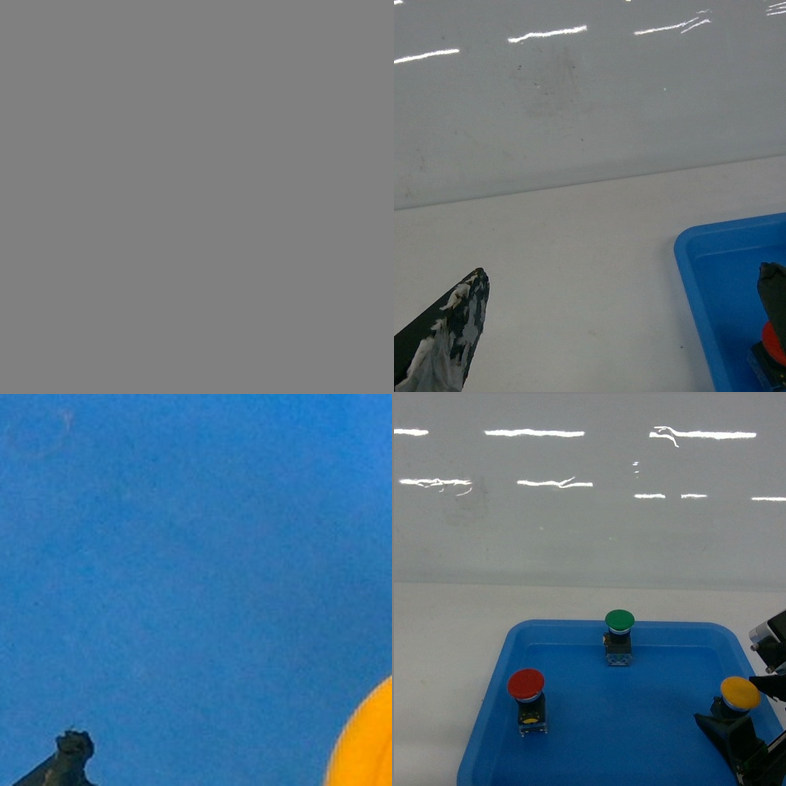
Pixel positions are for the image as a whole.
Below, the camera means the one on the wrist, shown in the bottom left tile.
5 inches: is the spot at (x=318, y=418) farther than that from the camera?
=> yes
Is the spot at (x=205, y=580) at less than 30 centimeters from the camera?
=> yes
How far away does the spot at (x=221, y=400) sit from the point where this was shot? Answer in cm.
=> 20 centimeters
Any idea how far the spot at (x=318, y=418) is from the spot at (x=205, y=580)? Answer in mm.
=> 52 millimeters
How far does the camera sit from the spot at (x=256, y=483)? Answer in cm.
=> 19 centimeters
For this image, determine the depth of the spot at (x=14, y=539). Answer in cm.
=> 19 centimeters
